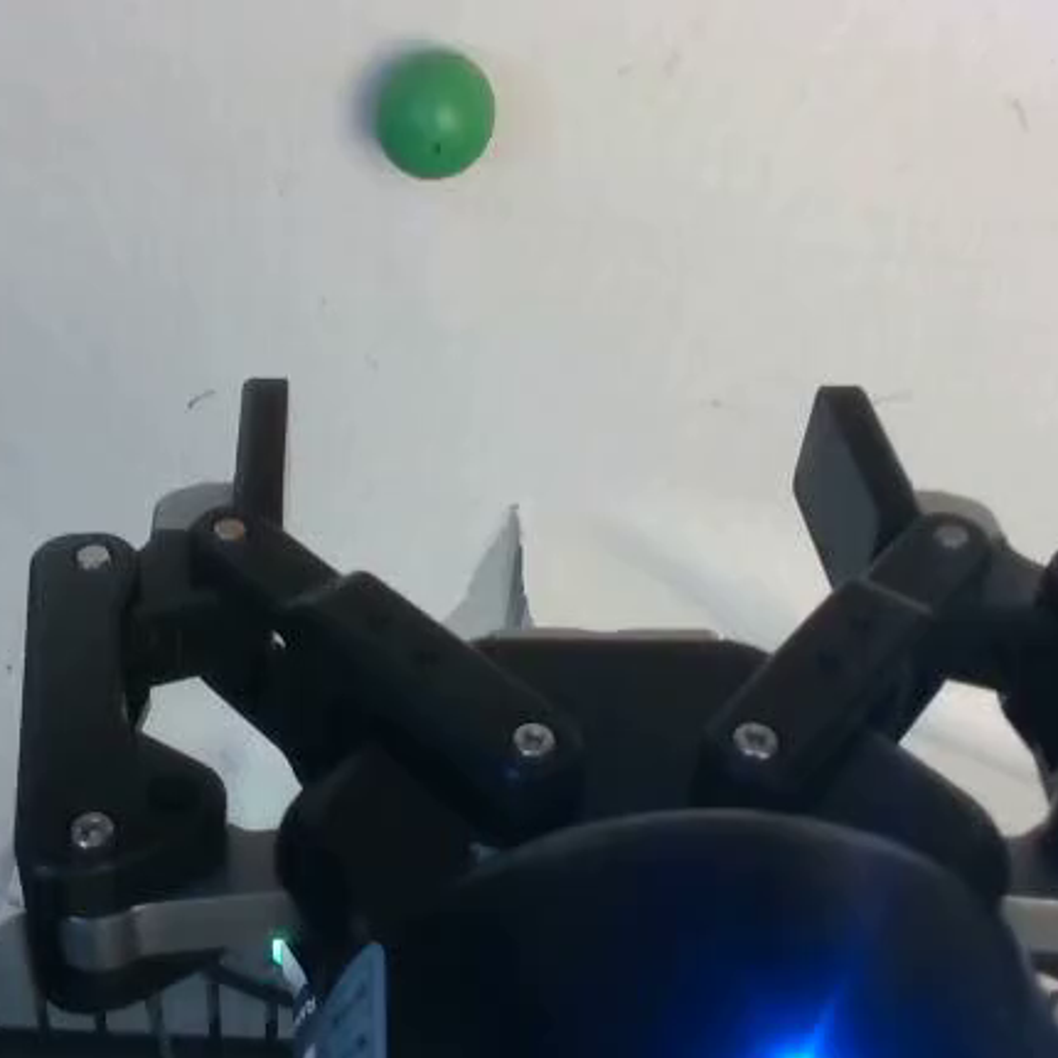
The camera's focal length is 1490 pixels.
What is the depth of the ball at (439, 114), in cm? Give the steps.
Physical size ≈ 4.0 cm
Opposite edges: (377, 114), (493, 114)
Size in the image = 493 - 377 = 116 px
Depth = focal length · physical size / size in the image = 1490 · 4.0 / 116 = 51.4 cm
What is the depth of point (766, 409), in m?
0.649
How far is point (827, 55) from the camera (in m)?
0.535
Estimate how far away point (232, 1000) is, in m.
1.027
